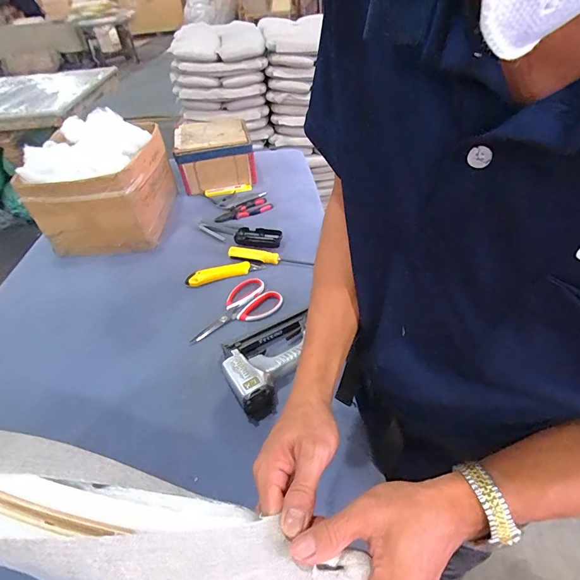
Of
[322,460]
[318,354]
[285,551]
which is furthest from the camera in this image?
[318,354]

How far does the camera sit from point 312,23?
194.9cm

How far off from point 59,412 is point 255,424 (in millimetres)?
309

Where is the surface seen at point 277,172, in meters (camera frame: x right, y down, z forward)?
(-0.038, -0.366, 1.096)

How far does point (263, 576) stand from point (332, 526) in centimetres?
5.5

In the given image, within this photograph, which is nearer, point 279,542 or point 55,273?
point 279,542

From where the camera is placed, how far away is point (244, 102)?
66.43 inches

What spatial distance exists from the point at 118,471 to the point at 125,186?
0.609 meters

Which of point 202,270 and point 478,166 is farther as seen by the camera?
point 202,270

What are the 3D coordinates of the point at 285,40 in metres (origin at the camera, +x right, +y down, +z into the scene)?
(-0.022, -1.357, 1.924)

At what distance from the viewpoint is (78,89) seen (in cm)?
209.2

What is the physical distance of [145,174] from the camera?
0.803 metres

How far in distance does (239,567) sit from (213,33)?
2.192 metres

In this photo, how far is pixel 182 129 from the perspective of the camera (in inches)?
41.17

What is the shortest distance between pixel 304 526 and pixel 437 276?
207 millimetres

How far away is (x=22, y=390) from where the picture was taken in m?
0.572

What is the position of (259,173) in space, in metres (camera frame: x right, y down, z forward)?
(-0.093, -0.354, 1.073)

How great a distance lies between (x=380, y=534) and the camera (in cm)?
25.0

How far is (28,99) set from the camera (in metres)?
1.873

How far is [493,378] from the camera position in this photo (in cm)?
26.6

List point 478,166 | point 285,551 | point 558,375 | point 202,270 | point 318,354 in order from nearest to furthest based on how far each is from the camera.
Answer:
point 478,166 → point 558,375 → point 285,551 → point 318,354 → point 202,270

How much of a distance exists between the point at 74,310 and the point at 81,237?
206mm

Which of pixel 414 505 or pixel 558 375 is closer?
pixel 558 375
